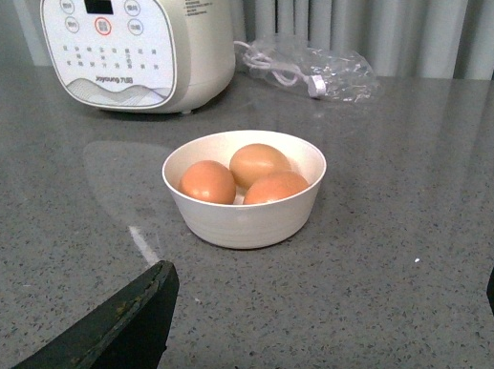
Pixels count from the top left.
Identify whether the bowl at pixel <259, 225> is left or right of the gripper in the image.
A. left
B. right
A. left
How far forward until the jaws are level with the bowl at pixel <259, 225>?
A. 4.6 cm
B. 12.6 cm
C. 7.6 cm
B. 12.6 cm
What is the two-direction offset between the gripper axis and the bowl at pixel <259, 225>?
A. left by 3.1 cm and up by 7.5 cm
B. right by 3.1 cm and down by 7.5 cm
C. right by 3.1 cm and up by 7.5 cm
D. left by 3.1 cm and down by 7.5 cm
D. left by 3.1 cm and down by 7.5 cm
